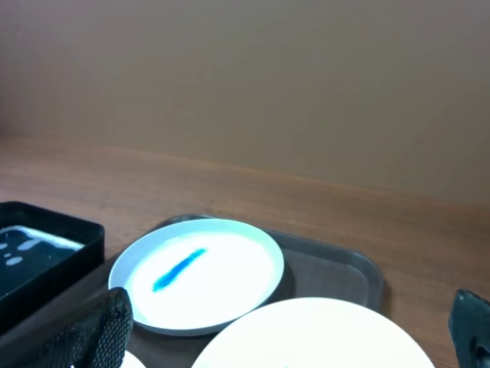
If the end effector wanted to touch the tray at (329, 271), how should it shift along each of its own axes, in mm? right 44 mm / down 189 mm / forward 245 mm
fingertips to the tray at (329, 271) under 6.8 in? nope
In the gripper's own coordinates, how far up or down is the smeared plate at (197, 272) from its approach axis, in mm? down 180 mm
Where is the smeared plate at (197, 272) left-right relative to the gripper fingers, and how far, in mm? left 109 mm
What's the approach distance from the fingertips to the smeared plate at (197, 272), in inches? 9.1 in
